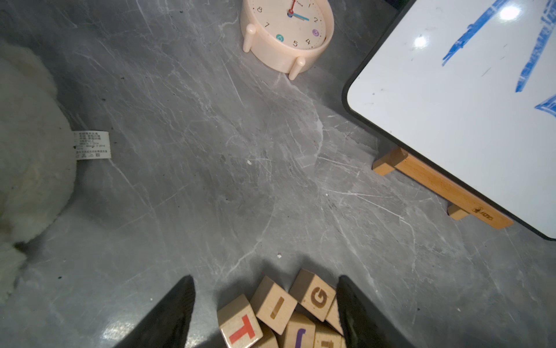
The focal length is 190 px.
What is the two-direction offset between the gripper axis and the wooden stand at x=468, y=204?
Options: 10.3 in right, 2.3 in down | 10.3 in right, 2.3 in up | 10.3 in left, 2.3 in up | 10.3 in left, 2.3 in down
10.3 in right, 2.3 in down
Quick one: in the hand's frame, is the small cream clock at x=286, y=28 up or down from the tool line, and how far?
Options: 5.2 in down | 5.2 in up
5.2 in up
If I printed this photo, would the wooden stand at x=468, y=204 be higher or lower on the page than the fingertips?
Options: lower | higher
higher
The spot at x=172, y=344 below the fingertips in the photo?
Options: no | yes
yes
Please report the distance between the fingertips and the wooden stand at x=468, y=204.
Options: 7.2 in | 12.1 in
12.1 in
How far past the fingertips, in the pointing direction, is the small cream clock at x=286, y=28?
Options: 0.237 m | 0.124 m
0.237 m
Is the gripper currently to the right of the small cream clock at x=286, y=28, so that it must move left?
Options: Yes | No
No
